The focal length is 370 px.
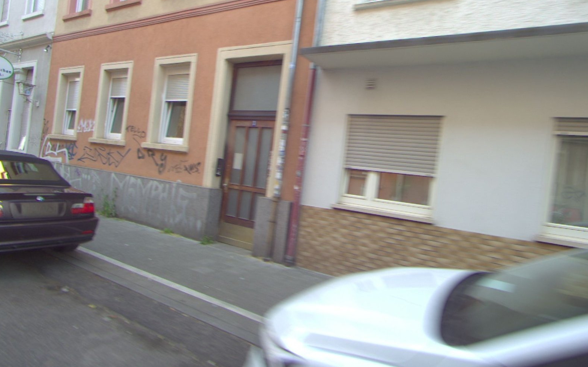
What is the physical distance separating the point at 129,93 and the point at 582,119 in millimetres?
8954

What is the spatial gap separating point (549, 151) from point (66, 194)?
597cm

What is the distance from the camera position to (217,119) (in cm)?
740

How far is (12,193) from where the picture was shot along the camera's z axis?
4.39m

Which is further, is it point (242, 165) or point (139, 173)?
point (139, 173)

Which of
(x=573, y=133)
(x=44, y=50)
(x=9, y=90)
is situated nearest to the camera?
(x=573, y=133)

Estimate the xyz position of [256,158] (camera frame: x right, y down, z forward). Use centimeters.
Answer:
(-69, -46, 703)

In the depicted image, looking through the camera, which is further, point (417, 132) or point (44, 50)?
point (44, 50)

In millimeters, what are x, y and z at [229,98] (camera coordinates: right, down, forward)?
(-1279, -1634, 7525)

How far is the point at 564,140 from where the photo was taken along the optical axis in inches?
173

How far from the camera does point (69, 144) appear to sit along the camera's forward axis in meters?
10.6

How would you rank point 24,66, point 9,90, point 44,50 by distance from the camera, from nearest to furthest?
1. point 44,50
2. point 24,66
3. point 9,90

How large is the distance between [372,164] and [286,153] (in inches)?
62.4

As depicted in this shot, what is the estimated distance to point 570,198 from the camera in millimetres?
4314

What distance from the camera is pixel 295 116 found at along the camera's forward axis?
6.28m

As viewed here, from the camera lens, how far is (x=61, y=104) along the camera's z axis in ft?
36.8

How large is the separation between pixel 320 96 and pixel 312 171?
1192 millimetres

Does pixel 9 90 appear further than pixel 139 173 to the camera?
Yes

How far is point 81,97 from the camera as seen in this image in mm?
10399

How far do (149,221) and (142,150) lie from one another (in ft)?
5.34

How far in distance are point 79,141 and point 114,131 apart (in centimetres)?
98

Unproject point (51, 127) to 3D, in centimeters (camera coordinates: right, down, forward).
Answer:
(-702, -156, 1126)

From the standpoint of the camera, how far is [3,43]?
41.6ft
